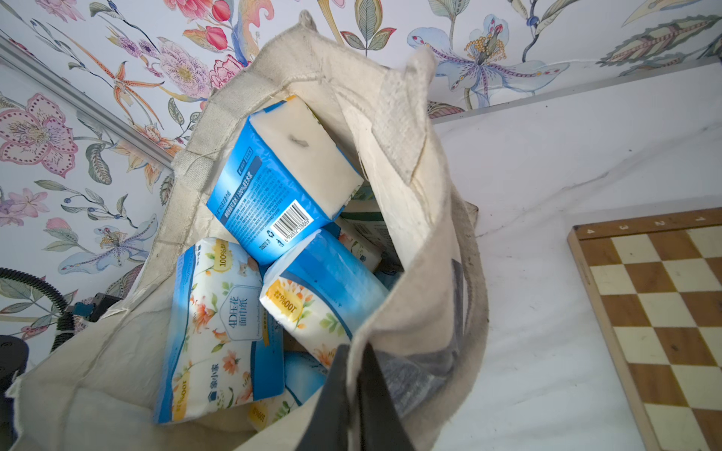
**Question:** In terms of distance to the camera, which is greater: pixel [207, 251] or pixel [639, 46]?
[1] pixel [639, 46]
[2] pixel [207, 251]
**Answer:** 1

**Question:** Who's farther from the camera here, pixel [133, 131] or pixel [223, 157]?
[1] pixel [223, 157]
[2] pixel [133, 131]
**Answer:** 2

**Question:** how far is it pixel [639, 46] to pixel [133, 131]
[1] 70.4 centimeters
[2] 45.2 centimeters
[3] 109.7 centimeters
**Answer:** 3

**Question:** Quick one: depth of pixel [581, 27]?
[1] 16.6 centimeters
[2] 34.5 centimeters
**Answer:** 2

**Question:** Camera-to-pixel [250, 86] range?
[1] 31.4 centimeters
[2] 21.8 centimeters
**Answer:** 2

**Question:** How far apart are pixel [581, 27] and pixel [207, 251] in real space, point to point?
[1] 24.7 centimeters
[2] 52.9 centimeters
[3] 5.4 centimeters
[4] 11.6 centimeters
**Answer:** 2

